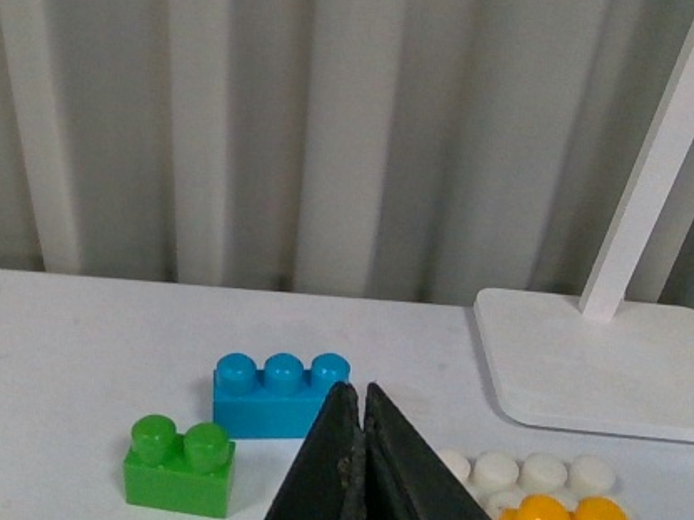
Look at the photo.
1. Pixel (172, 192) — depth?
About 64.7 centimetres
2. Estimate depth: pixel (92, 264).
About 66.7 centimetres
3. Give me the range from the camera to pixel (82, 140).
About 59.9 centimetres
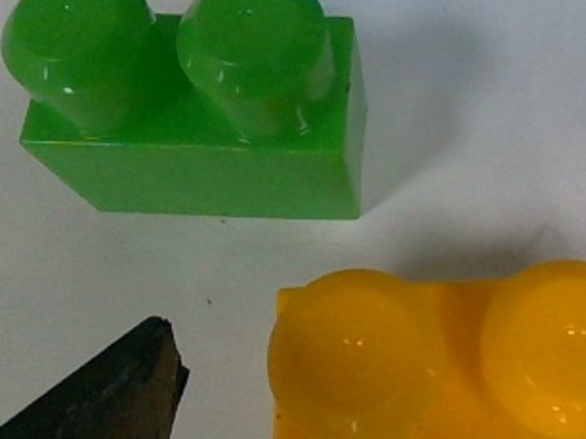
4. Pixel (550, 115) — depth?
About 18.0 centimetres
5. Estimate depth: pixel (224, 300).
About 17.6 centimetres
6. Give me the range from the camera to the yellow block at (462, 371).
About 12.0 centimetres
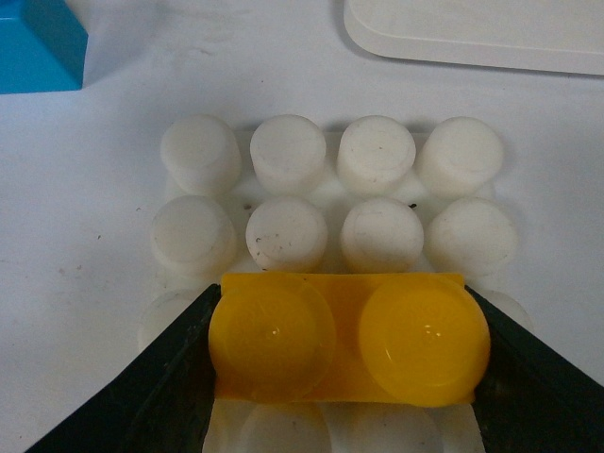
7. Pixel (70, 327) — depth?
About 13.4 centimetres
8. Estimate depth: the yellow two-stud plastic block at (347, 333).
About 9.0 centimetres
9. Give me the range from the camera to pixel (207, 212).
About 12.4 centimetres
